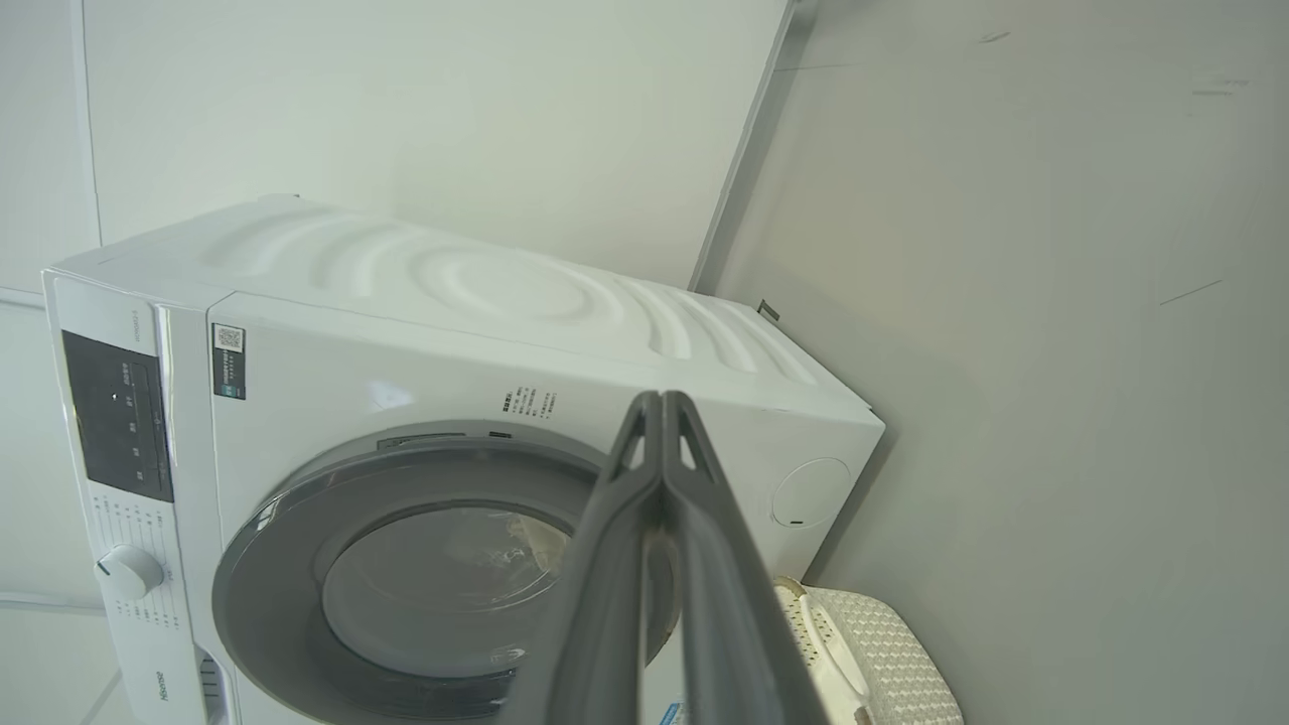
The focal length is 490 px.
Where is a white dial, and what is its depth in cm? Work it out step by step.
Position in the image: (126, 571)
Opposite edges: (108, 550), (145, 595)
Size in the image = √((145 − 108)² + (595 − 550)²) = 58 px
True size ≈ 6.0 cm
Depth = focal length × true size / size in the image = 490 × 6.0 / 58 = 50.7 cm
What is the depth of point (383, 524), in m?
0.50
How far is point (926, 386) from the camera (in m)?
0.56
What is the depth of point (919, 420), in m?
0.57
